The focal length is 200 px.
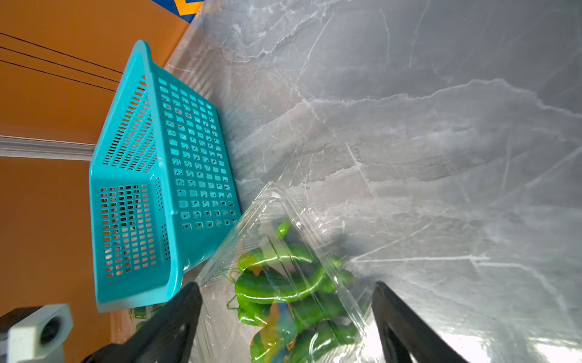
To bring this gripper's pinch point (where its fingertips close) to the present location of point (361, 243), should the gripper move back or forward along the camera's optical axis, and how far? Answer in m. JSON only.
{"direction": "forward", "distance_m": 0.083}

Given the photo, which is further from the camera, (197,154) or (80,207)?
(80,207)

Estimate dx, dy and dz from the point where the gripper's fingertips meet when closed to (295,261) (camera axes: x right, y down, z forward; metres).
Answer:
(0.009, 0.026, 0.105)

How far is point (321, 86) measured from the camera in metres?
0.204

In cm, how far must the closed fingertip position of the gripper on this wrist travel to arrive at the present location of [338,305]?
10.8

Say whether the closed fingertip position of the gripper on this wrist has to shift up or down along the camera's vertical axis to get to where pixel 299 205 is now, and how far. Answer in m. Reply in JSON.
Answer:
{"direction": "up", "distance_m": 0.023}

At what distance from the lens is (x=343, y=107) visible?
189mm

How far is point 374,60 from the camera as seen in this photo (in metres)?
0.172

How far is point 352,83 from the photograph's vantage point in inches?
7.26

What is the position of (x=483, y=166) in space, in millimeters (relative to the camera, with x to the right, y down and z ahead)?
(127, -6, 131)

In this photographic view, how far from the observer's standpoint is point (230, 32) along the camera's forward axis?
29.7 centimetres

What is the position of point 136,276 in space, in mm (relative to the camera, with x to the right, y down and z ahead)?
(-283, 176, 389)

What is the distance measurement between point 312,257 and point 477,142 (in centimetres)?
15.2

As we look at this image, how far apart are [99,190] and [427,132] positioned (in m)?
0.558

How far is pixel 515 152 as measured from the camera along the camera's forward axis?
122 millimetres

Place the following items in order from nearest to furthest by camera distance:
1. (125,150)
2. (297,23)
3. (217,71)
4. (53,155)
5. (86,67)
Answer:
(297,23) < (217,71) < (125,150) < (86,67) < (53,155)

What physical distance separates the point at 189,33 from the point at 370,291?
0.464 meters

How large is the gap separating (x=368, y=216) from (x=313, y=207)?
55mm

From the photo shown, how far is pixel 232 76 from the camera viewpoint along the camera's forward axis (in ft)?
0.959

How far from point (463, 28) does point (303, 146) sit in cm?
14.3

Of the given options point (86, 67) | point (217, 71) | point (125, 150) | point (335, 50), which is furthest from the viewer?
point (86, 67)

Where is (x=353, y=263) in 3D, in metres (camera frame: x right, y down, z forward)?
(0.061, 0.071, 0.182)

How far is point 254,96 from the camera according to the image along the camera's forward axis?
26.5 centimetres

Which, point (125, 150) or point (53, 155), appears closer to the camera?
point (125, 150)

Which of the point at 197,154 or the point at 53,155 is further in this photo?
the point at 53,155

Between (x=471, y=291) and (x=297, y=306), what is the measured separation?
4.93 inches

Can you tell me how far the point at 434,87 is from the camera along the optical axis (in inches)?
5.77
